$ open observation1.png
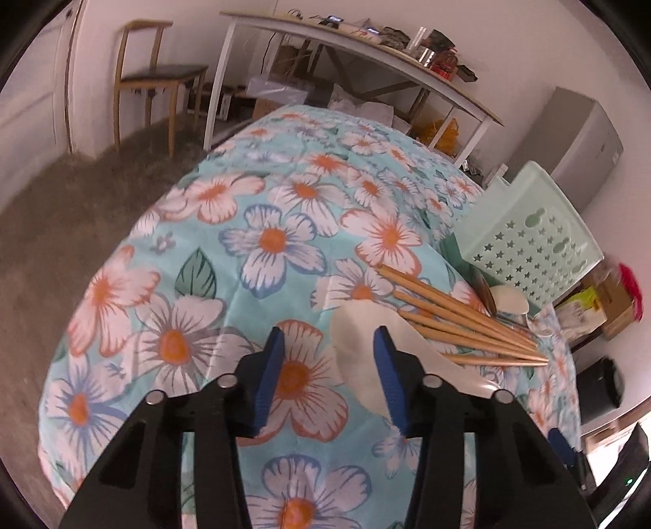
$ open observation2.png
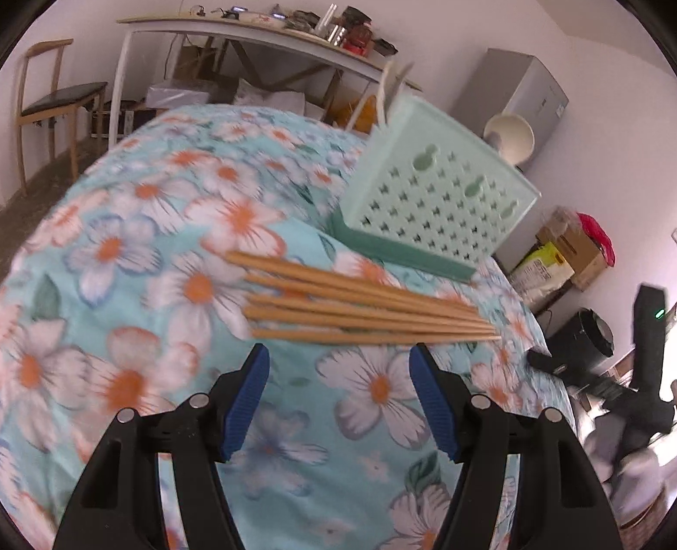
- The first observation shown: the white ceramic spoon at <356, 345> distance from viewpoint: 12.3 cm.
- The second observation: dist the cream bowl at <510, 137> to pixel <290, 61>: 187.5 cm.
